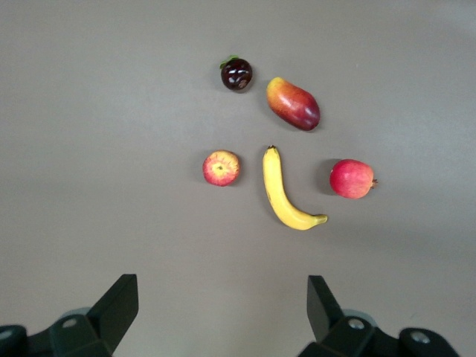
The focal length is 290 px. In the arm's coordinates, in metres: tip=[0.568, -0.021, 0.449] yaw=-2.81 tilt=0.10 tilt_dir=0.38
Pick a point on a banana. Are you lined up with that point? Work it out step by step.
Banana: pixel (294, 219)
Spot straight below the gripper: (256, 190)
Error right in the image ~ 0.078 m
Error up in the image ~ -0.053 m
Image right, in the arm's axes = (cos(yaw), sin(yaw)) = (cos(-2.81), sin(-2.81)) = (-0.946, -0.326)
Image up, in the arm's axes = (-sin(yaw), cos(yaw)) = (0.326, -0.946)
Move = error right * image right + error up * image up = 0.078 * (-0.946, -0.326) + (-0.053) * (0.326, -0.946) = (-0.091, 0.025) m
Target = tip + move = (0.568, -0.021) + (-0.091, 0.025) = (0.477, 0.004) m
Length of the move = sqrt((-0.091)**2 + 0.025**2) = 0.094 m
Lined up (within 0.02 m)? 0.094 >= 0.02, so no
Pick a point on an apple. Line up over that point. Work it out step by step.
Apple: pixel (220, 167)
Spot straight below the gripper: (256, 190)
Error right in the image ~ -0.064 m
Error up in the image ~ 0.053 m
Image right, in the arm's axes = (cos(yaw), sin(yaw)) = (cos(-2.81), sin(-2.81)) = (-0.946, -0.326)
Image up, in the arm's axes = (-sin(yaw), cos(yaw)) = (0.326, -0.946)
Move = error right * image right + error up * image up = -0.064 * (-0.946, -0.326) + 0.053 * (0.326, -0.946) = (0.078, -0.029) m
Target = tip + move = (0.568, -0.021) + (0.078, -0.029) = (0.646, -0.050) m
Length of the move = sqrt(0.078**2 + (-0.029)**2) = 0.083 m
Already lined up (within 0.02 m)? 0.083 >= 0.02, so no
